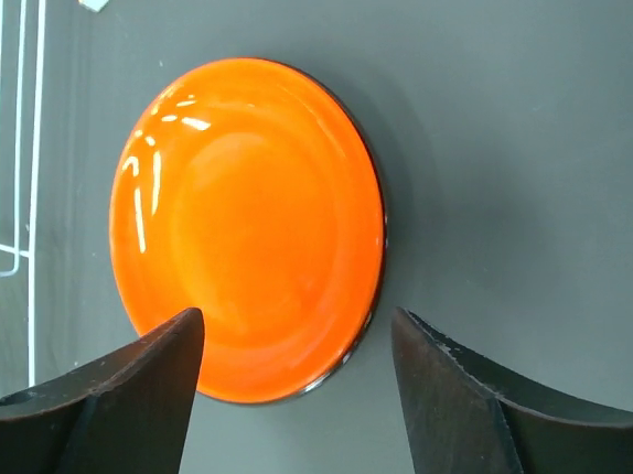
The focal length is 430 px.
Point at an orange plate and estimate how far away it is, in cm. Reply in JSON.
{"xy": [247, 209], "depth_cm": 19.9}
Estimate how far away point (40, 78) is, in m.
0.293
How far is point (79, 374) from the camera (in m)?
0.089
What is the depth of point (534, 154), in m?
0.153
